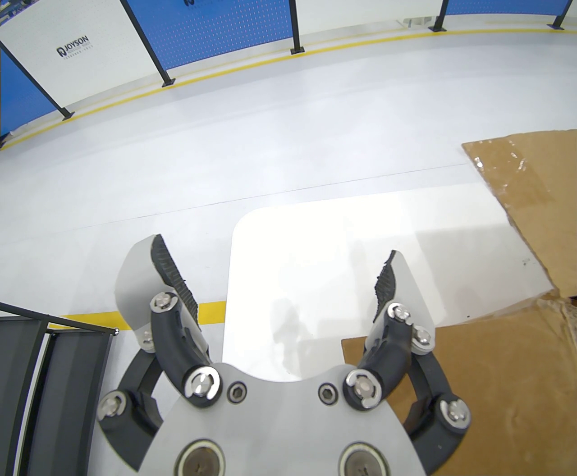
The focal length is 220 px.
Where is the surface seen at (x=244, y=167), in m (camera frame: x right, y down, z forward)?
(-0.237, -0.500, 1.425)

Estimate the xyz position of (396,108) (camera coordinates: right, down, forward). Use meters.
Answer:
(0.839, -0.977, 1.509)

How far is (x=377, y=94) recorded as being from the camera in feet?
5.305

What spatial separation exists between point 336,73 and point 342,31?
70.0 cm

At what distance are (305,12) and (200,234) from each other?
233.4 cm

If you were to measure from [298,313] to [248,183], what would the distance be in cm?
119.3

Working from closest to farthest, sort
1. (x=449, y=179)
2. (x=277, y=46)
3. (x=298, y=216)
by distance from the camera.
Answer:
(x=298, y=216), (x=449, y=179), (x=277, y=46)

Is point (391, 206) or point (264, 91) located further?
point (264, 91)

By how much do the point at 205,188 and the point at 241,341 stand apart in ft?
4.238

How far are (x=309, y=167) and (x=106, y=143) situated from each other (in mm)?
1926

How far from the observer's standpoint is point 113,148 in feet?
5.992

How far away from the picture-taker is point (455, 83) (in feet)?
5.123

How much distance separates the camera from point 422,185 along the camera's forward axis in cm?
114.9

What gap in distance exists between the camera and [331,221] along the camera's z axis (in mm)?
327

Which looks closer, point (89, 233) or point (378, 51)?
point (89, 233)

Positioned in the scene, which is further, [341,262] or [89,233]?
[89,233]

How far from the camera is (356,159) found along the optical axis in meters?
1.314

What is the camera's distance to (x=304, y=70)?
1.968 meters

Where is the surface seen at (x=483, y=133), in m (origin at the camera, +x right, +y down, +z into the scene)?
(1.294, -0.697, 1.271)

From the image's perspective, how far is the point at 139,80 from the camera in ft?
7.514

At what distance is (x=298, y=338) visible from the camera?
25.6cm

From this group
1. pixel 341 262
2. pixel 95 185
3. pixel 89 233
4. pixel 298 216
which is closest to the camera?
pixel 341 262

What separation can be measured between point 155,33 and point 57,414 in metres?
3.021
